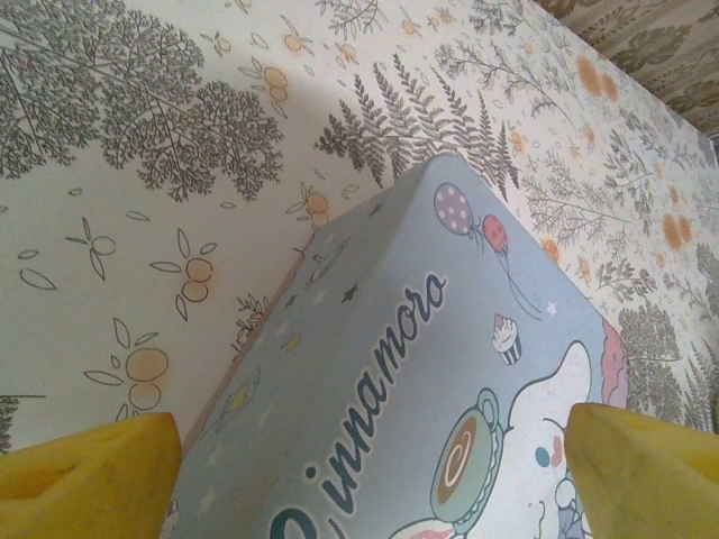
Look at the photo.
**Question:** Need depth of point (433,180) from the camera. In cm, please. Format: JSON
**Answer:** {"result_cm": 13.2}

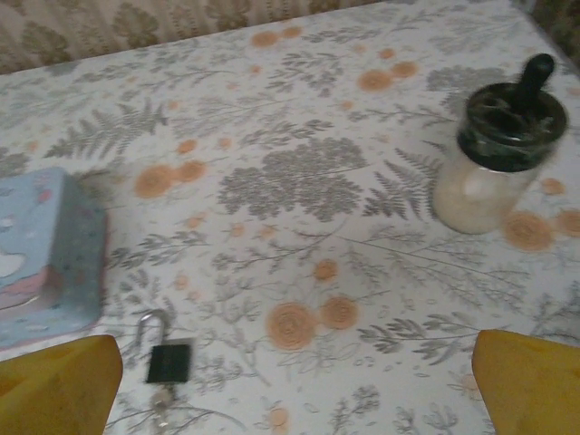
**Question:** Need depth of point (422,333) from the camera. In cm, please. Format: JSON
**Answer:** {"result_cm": 26.9}

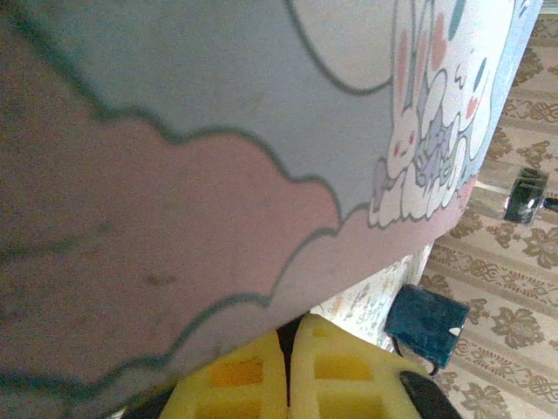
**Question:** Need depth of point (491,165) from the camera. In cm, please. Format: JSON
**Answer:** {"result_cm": 37.7}

